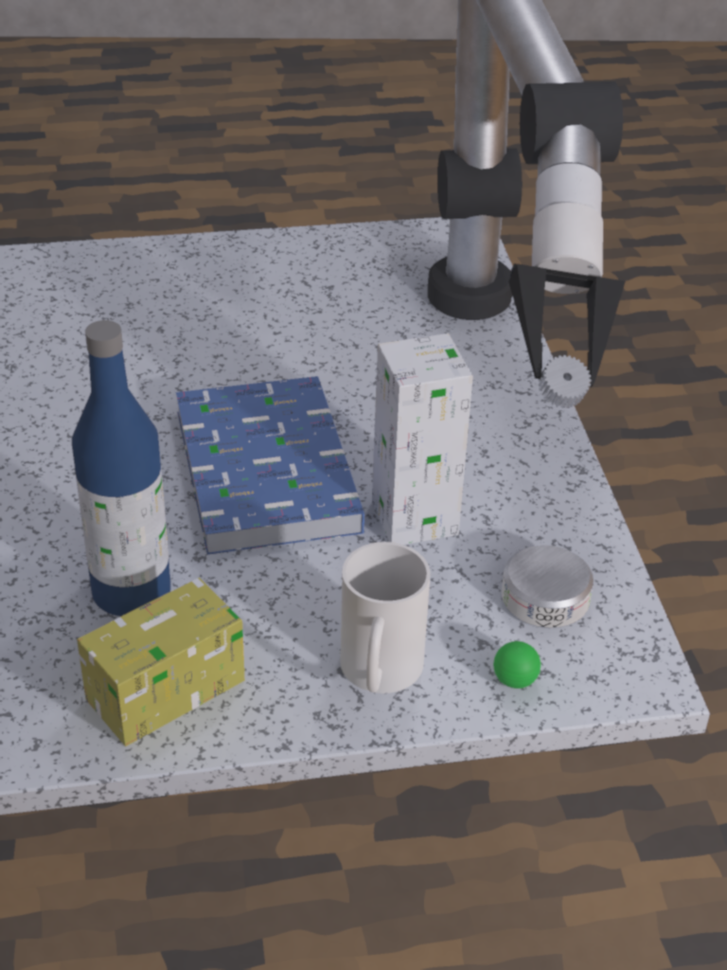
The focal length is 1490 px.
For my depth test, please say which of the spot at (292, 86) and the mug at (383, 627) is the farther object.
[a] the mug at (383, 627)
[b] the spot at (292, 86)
b
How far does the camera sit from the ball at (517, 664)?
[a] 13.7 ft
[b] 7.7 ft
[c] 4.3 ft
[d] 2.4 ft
c
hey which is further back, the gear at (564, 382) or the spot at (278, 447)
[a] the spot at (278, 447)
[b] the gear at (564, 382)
a
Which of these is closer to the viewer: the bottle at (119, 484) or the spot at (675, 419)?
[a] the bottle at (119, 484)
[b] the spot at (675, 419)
a
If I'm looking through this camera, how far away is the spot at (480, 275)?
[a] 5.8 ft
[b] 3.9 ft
a
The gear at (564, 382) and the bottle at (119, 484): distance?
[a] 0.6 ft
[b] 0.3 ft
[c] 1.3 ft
c
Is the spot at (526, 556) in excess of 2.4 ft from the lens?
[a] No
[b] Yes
b
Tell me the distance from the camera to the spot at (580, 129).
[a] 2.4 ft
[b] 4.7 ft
b
